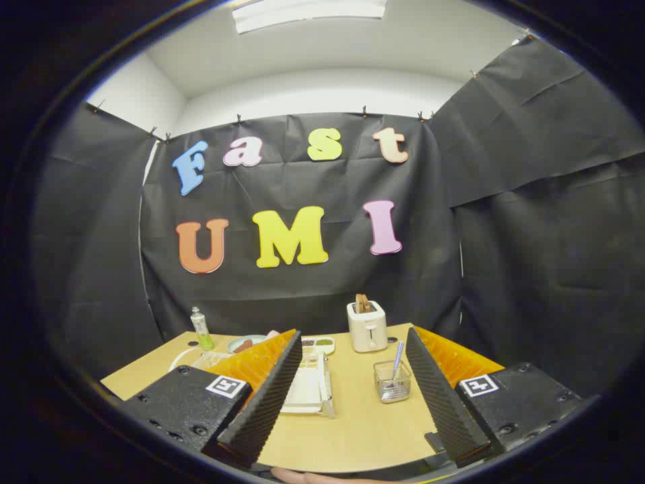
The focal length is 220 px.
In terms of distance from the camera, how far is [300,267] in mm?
996

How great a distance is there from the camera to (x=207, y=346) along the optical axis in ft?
2.246

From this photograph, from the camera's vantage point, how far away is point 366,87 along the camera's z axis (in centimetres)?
113.5

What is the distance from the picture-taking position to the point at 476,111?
0.629 metres

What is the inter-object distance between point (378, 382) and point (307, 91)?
1743 millimetres

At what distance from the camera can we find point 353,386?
0.431 m

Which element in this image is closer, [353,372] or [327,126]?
[353,372]

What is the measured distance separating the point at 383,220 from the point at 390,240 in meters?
0.115

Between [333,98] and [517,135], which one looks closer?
[517,135]

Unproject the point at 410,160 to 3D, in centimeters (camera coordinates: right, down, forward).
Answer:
(46.7, -52.6, 104.9)

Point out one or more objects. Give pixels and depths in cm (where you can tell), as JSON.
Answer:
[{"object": "shallow tray", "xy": [317, 343], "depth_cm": 73.2}, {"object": "white toaster", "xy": [367, 327], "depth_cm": 63.3}, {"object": "dish rack", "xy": [313, 386], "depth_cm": 44.2}, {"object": "table", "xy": [356, 436]}, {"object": "small bottle", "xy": [199, 329], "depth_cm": 68.7}, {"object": "spoon", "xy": [398, 355], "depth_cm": 40.1}]

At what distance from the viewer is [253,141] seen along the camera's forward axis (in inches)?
41.78

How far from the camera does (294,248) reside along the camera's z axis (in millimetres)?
1010

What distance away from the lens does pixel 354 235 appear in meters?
1.014

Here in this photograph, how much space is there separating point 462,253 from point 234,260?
1.155 m

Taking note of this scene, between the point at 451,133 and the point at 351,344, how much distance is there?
1.277 metres

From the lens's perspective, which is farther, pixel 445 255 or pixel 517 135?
pixel 445 255

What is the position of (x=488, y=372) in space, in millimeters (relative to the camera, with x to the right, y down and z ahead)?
(74, 71, 59)
